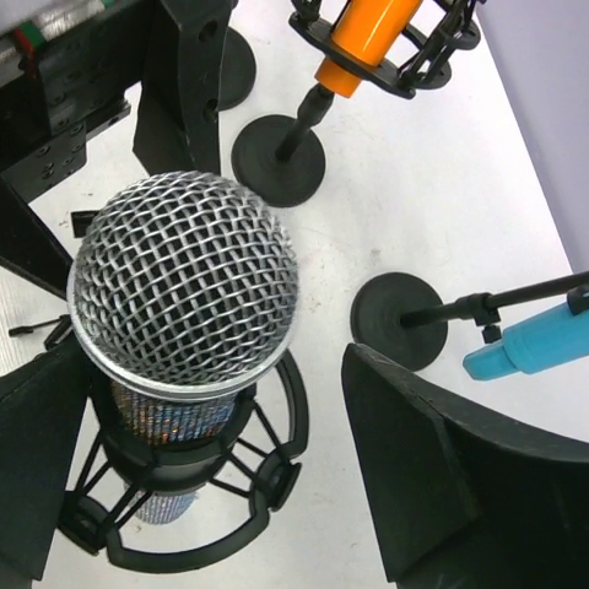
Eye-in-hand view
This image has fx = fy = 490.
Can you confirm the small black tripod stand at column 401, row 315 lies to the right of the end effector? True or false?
True.
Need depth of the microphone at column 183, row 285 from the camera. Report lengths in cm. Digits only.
10.1
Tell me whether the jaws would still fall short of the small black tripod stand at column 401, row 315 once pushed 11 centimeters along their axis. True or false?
True.
